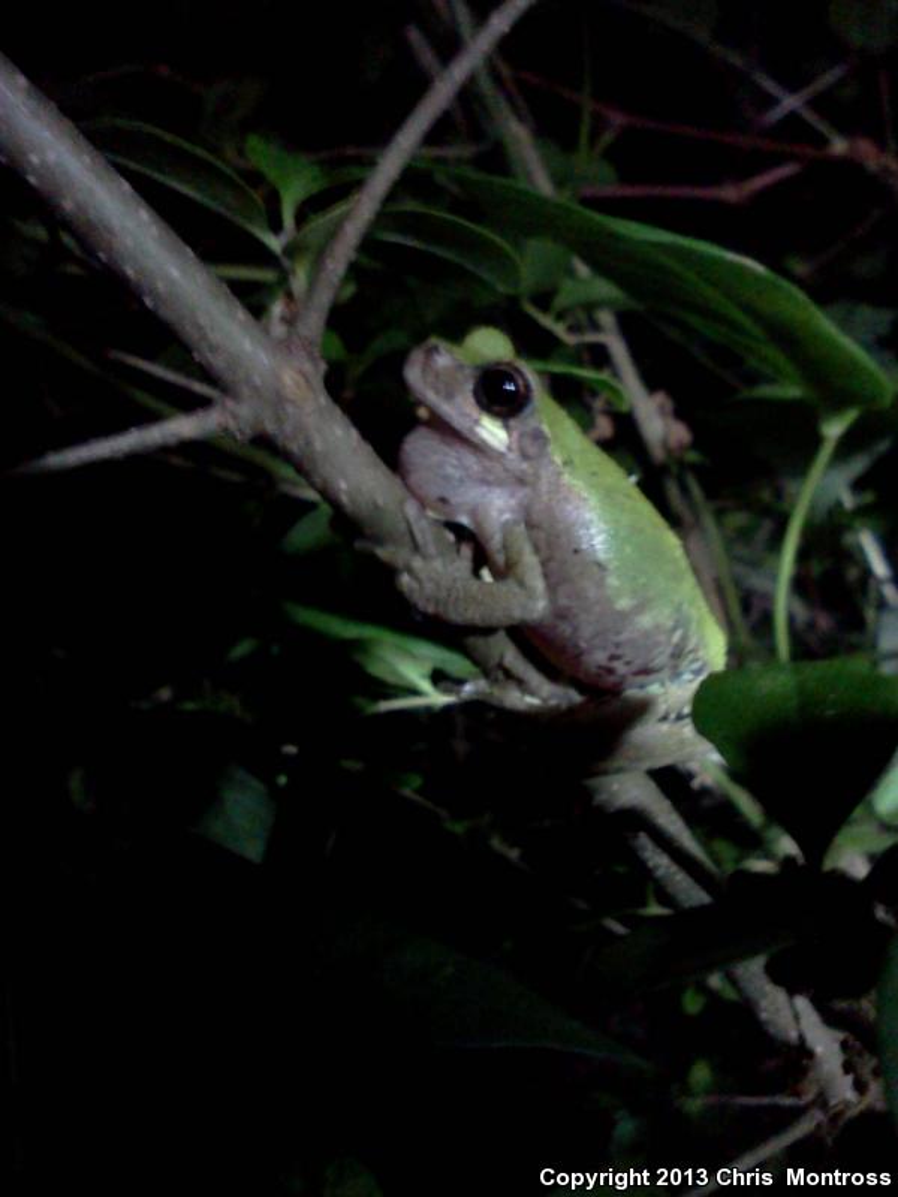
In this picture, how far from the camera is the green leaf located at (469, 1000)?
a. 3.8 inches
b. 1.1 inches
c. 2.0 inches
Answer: a
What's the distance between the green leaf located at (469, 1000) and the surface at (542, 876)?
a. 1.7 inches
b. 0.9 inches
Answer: a
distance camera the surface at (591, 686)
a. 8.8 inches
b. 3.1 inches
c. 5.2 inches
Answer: c
